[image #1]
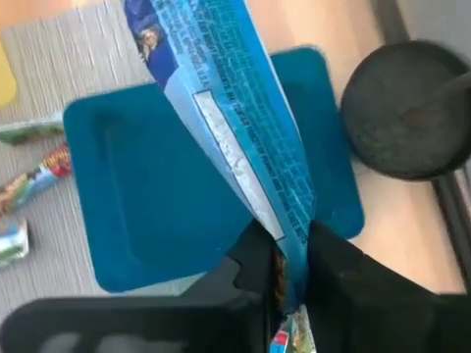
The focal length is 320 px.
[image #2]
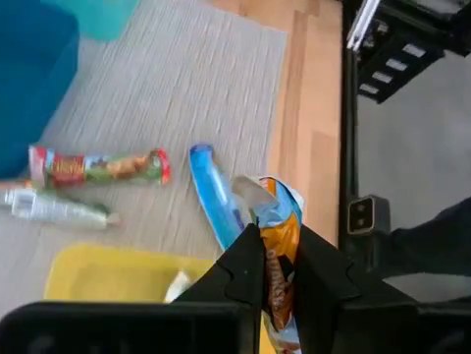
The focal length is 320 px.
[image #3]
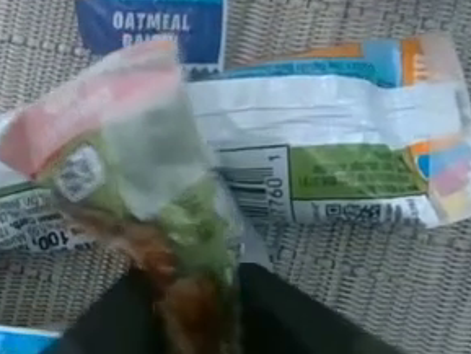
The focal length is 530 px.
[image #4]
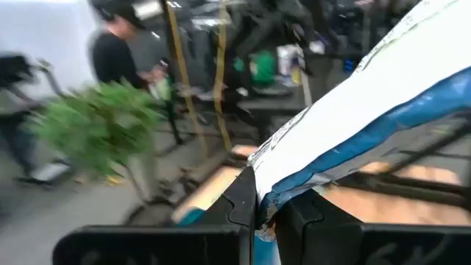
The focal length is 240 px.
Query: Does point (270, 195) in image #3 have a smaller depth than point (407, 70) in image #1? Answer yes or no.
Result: Yes.
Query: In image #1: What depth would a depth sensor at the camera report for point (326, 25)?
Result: 0.365 m.
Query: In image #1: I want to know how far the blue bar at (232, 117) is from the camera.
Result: 0.077 m.
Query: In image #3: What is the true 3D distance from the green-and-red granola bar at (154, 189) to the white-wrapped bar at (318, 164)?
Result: 0.034 m.
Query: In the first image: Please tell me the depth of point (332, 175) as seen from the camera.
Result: 0.335 m.
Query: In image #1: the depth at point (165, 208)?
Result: 0.364 m.
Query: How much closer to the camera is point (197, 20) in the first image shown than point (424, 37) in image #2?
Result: 0.551 m.
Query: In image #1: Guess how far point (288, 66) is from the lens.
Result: 0.320 m.
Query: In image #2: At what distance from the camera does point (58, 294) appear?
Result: 0.272 m.
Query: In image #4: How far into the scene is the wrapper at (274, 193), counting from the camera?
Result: 0.082 m.
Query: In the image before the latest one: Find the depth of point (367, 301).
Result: 0.119 m.
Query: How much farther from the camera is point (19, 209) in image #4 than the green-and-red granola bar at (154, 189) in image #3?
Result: 2.567 m.
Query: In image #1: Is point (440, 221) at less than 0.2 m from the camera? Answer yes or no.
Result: No.
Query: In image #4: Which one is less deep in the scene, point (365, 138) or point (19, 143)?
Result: Point (365, 138).
